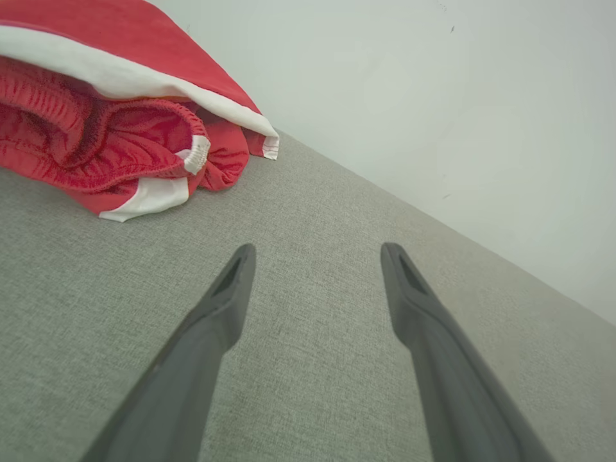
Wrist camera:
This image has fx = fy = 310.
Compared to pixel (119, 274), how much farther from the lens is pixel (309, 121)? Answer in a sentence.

I'd say 43.7cm.

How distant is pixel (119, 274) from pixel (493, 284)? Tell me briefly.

40.5cm

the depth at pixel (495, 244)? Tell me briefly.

Close to 68.4cm.

